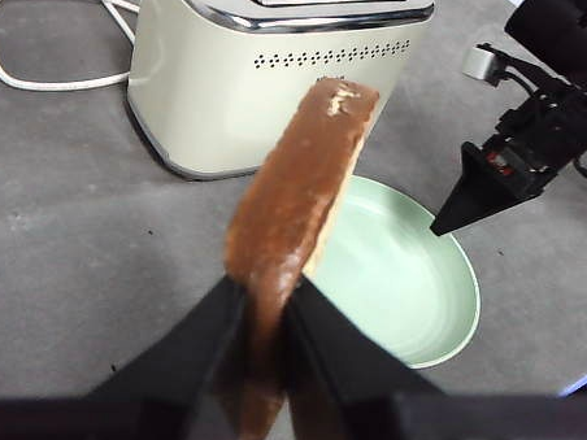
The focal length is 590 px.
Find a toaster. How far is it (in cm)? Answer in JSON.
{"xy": [235, 43], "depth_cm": 42.7}
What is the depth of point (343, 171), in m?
0.12
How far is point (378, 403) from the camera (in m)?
0.06
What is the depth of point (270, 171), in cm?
12.5
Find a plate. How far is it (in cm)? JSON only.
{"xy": [403, 281], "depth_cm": 51.6}
